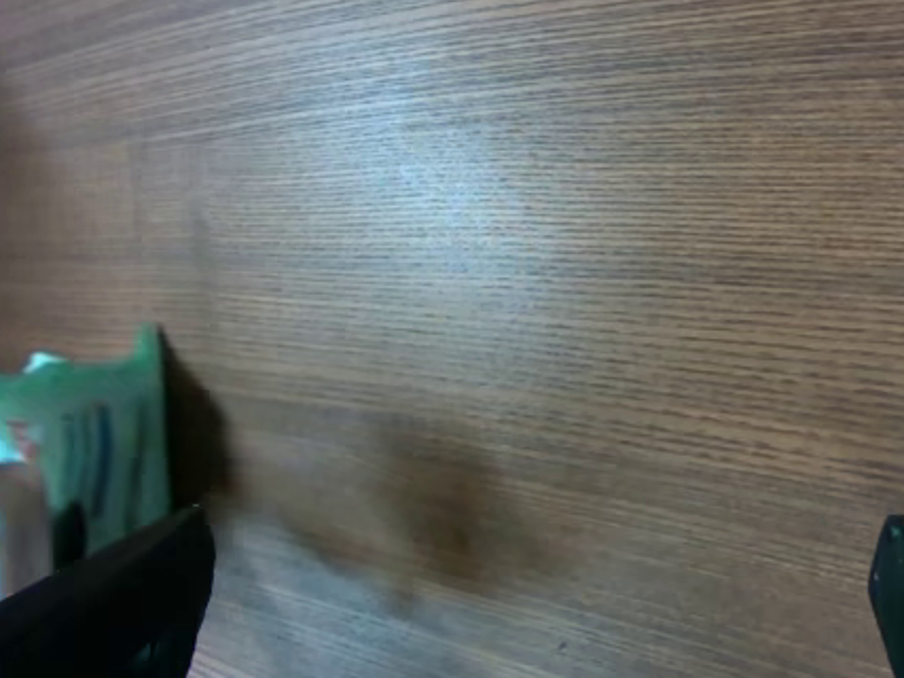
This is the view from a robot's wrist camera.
### What's the approach-axis offset to the green packet at (94, 458) from the fingertips?
5.2 inches

### Is it a move to the right to line the TCP up with the green packet at (94, 458)? (yes/no)
No

